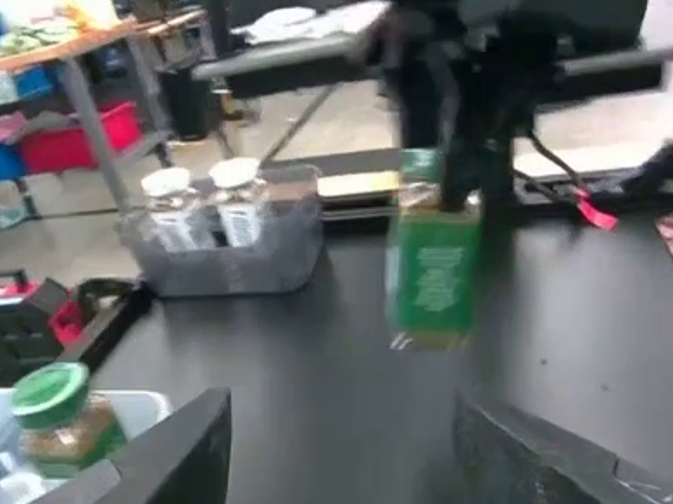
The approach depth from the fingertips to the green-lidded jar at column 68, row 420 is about 7 in.
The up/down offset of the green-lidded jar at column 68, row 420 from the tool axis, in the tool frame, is 4 in down.
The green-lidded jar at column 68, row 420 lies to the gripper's left.
